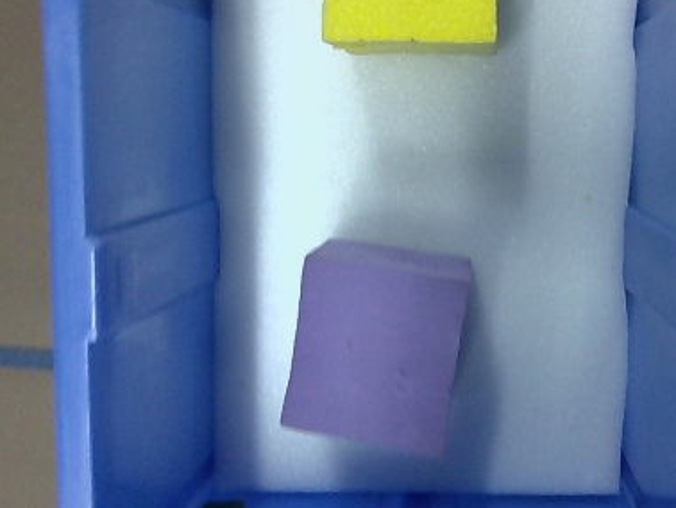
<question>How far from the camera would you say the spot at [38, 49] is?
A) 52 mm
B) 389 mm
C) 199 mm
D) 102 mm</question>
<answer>B</answer>
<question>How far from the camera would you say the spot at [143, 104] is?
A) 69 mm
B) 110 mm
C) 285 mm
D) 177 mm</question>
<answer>C</answer>
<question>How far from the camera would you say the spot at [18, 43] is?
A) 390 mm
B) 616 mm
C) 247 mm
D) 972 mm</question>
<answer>A</answer>
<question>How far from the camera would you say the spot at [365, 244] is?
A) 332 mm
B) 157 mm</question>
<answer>A</answer>
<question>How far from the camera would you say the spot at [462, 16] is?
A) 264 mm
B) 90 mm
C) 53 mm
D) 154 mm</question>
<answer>A</answer>
